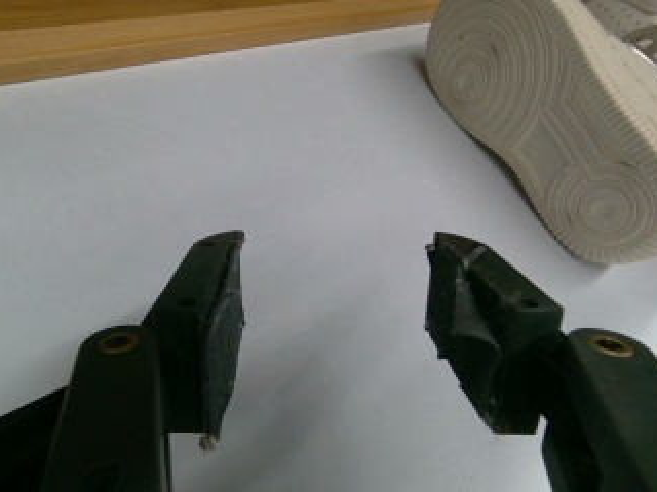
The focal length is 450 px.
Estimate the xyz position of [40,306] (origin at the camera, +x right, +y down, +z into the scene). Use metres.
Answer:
(-0.083, 0.017, 0.122)

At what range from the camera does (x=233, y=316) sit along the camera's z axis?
8.5 centimetres

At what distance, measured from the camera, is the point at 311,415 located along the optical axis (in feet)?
0.431

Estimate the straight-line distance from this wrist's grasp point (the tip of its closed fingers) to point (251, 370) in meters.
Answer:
0.045

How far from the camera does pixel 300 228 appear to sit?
0.171 metres

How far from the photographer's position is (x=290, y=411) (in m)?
0.130

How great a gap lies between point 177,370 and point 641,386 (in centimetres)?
6.9

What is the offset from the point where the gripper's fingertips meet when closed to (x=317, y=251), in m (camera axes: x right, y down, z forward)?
(-0.007, -0.004, 0.054)

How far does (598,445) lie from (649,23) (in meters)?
0.289

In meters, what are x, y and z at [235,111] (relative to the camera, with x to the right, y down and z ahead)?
(-0.042, -0.060, 0.197)

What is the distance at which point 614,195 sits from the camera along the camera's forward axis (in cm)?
18.8

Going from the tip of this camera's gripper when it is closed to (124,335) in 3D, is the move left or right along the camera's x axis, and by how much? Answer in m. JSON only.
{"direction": "left", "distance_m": 0.035}

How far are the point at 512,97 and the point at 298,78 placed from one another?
103mm

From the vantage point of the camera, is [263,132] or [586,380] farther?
[263,132]

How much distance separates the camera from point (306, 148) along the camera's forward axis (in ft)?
0.649

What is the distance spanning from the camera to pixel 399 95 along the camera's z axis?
0.812 feet

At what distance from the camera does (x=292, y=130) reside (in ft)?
0.663

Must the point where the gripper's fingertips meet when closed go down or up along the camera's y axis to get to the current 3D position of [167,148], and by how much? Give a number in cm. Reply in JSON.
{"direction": "up", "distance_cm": 4.5}

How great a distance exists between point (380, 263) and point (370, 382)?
0.048m

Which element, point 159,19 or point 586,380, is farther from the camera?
point 159,19

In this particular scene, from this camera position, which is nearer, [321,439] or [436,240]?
[436,240]

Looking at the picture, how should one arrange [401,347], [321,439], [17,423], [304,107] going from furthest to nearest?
[304,107]
[401,347]
[321,439]
[17,423]

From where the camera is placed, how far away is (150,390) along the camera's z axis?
0.058m

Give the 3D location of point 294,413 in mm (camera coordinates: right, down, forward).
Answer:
(-10, 49, 130)

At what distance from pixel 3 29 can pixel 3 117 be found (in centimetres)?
4.3

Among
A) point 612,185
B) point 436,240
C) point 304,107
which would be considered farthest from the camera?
point 304,107

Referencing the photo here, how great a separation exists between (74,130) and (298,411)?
131 millimetres
